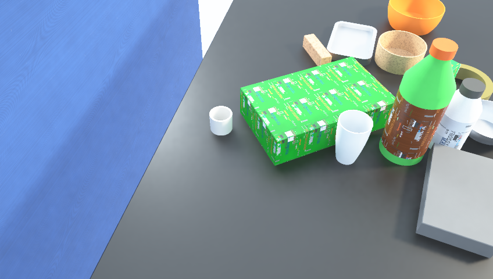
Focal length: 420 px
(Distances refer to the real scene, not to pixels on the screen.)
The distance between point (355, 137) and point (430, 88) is 11.3 centimeters.
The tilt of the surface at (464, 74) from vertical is 0 degrees.
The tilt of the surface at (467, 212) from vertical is 90 degrees.
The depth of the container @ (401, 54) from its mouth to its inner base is 3.8 centimeters.
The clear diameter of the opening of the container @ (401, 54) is 8.4 centimeters.
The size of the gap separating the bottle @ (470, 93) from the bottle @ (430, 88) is 1.0 centimeters.
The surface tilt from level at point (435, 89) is 61 degrees.
